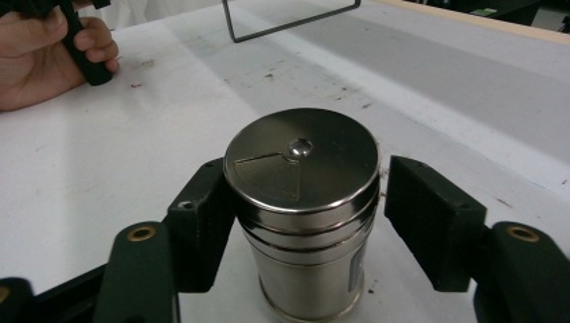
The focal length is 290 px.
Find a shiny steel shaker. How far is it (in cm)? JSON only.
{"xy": [301, 159], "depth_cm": 7.0}
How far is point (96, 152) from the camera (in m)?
0.218
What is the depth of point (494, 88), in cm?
23.3
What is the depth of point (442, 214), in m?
0.071
